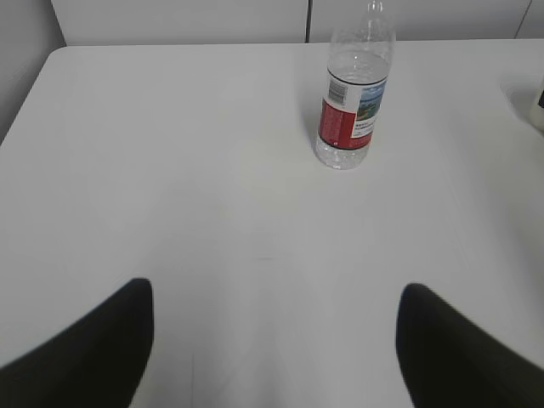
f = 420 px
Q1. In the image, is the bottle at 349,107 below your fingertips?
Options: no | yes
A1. no

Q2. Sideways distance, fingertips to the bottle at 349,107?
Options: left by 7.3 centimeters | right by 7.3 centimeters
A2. right by 7.3 centimeters

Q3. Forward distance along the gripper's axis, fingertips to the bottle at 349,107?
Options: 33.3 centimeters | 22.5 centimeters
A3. 33.3 centimeters

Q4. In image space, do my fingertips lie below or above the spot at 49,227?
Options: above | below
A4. below

